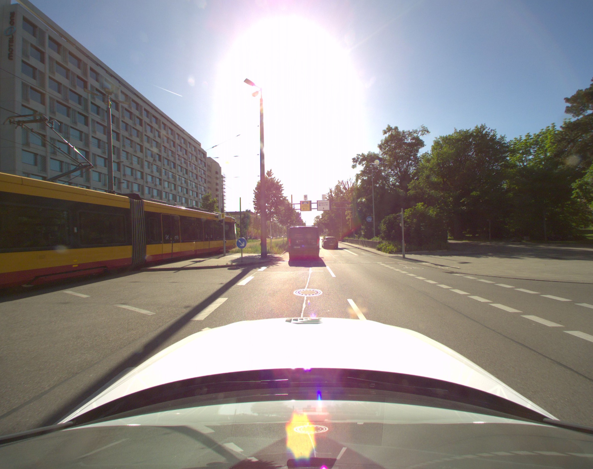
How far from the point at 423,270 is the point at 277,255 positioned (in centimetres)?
1032

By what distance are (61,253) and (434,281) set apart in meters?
12.2

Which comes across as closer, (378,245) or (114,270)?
(114,270)

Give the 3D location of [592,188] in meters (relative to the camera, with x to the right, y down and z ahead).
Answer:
(21.09, -3.19, 16.02)

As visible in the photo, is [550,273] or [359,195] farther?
[359,195]

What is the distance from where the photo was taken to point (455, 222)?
40.3 meters

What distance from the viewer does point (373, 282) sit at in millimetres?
7302

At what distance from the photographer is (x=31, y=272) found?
251 inches

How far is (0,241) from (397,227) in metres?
22.3

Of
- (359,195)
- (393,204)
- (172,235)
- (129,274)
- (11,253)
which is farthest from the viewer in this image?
(359,195)

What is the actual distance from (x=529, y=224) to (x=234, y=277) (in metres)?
46.3

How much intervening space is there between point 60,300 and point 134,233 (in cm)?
490

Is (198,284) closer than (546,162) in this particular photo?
Yes

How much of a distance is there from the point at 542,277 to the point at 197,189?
3023 inches

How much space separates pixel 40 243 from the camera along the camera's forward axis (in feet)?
21.6

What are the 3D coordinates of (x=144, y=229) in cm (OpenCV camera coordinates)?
(-746, -17, 1061)

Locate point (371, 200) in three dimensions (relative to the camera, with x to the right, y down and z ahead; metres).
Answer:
(9.05, -4.15, 28.30)

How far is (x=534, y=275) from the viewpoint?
7.98m

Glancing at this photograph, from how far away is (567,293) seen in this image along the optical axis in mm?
5623

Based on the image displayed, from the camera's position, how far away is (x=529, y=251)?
50.6 ft

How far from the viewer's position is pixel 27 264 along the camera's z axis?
20.6 feet

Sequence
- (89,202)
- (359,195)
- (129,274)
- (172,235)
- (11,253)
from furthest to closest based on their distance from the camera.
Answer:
(359,195) > (172,235) > (129,274) > (89,202) > (11,253)

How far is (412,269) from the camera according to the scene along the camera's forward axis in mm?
10009
